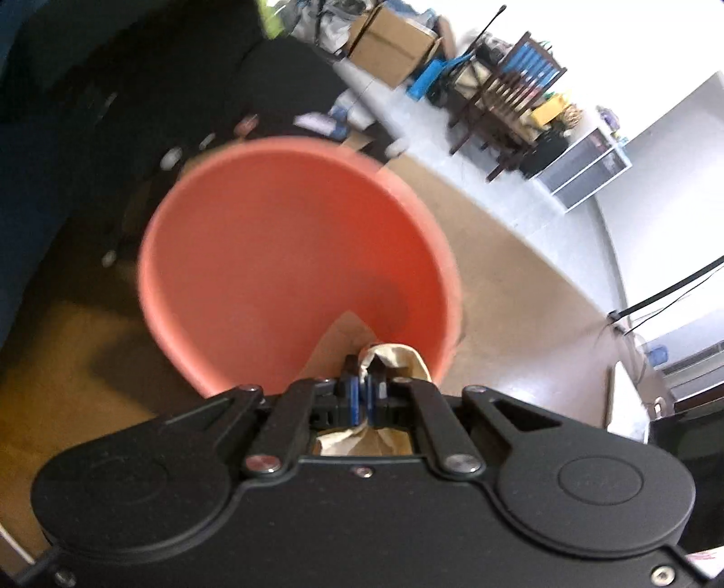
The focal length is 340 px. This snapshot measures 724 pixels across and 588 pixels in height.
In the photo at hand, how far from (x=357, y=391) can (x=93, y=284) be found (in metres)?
0.224

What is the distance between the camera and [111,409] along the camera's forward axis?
17.2 centimetres

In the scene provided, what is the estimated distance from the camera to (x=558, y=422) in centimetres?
6.9

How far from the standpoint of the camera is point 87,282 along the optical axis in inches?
7.55

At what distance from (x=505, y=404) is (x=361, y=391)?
0.050m

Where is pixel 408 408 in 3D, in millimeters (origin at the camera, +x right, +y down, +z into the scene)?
(13, 33, 101)

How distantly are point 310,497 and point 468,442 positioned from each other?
0.036 meters

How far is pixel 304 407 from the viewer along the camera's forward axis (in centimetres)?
8.4

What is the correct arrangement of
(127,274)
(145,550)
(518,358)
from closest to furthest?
(145,550)
(127,274)
(518,358)

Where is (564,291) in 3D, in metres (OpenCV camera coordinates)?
(0.350, -0.016, 0.529)

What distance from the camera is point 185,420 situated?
0.235ft

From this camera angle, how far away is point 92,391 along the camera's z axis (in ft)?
0.554

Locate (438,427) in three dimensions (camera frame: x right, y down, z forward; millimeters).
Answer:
(17, 29, 73)

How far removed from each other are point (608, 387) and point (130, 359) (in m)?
0.694

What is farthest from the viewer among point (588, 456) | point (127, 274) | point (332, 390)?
point (127, 274)

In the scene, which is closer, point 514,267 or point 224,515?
point 224,515

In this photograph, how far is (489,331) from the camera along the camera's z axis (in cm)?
38.2

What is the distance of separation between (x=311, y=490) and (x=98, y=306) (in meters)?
0.235

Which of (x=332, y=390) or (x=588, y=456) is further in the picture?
(x=332, y=390)

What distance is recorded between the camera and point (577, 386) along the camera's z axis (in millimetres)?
441

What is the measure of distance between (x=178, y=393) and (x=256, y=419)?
156 millimetres

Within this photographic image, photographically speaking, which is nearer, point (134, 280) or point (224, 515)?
point (224, 515)

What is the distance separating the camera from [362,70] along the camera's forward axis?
2.204 m
